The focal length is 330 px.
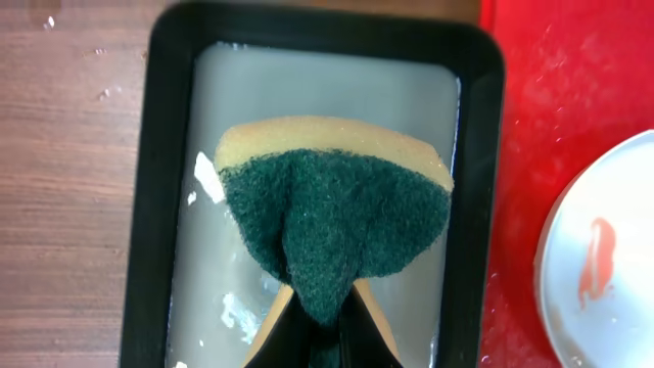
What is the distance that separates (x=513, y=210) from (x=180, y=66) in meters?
0.222

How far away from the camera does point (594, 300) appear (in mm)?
206

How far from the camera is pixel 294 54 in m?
0.210

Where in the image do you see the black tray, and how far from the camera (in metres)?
(153,204), 0.184 metres

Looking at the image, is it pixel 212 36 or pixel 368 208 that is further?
pixel 212 36

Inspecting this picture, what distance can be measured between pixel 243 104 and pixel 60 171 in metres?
0.128

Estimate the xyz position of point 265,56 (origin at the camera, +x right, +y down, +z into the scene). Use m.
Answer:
(-0.039, -0.081, 0.210)

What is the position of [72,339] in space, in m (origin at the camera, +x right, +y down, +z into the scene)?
(-0.166, 0.101, 0.213)

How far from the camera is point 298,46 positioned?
20.6 centimetres

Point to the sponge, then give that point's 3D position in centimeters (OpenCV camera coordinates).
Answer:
(337, 209), at (0.2, 0.5, 6.6)

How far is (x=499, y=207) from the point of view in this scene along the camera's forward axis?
0.209 metres

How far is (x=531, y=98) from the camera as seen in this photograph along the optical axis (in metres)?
0.208

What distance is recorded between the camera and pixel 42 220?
0.701 ft

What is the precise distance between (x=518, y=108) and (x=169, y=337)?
26.5 centimetres

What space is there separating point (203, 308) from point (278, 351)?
17.2 centimetres

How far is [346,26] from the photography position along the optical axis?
0.183 m

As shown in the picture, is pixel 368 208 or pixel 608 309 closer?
pixel 368 208

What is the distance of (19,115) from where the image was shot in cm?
21.5
